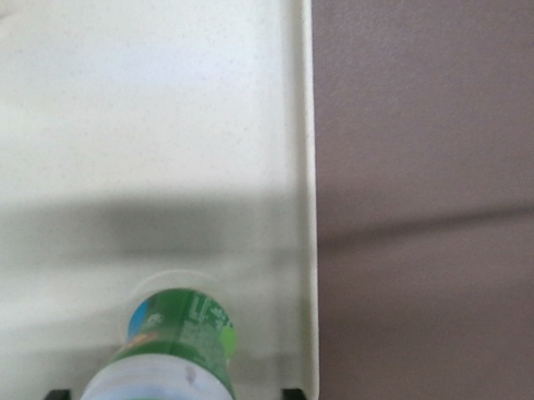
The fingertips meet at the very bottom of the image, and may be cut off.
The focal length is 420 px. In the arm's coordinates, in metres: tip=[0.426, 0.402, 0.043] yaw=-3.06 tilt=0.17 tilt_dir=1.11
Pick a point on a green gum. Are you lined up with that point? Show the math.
Green gum: at (169, 395)
Where the gripper would land: (180, 398)
Error right in the image ≈ 0.003 m
Error up in the image ≈ 0.024 m
Image right, in the arm's axes = (cos(yaw), sin(yaw)) = (cos(-3.06), sin(-3.06)) = (-0.997, -0.082)
Image up, in the arm's axes = (-sin(yaw), cos(yaw)) = (0.082, -0.997)
Move = error right × image right + error up × image up = 0.003 × (-0.997, -0.082) + 0.024 × (0.082, -0.997) = (-0.001, -0.024) m
New position = tip + move = (0.426, 0.402) + (-0.001, -0.024) = (0.425, 0.378) m
Length of the move = √((-0.001)² + (-0.024)²) = 0.024 m
Lined up (within 0.02 m)? 0.024 ≥ 0.02, so no
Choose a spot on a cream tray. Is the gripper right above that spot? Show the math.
Cream tray: at (125, 123)
Where the gripper would land: (180, 398)
Error right in the image ≈ -0.027 m
Error up in the image ≈ 0.100 m
Image right, in the arm's axes = (cos(yaw), sin(yaw)) = (cos(-3.06), sin(-3.06)) = (-0.997, -0.082)
Image up, in the arm's axes = (-sin(yaw), cos(yaw)) = (0.082, -0.997)
Move = error right × image right + error up × image up = -0.027 × (-0.997, -0.082) + 0.100 × (0.082, -0.997) = (0.035, -0.097) m
New position = tip + move = (0.426, 0.402) + (0.035, -0.097) = (0.461, 0.305) m
Length of the move = √(0.035² + (-0.097)²) = 0.103 m
Lined up (within 0.02 m)? 0.103 ≥ 0.02, so no
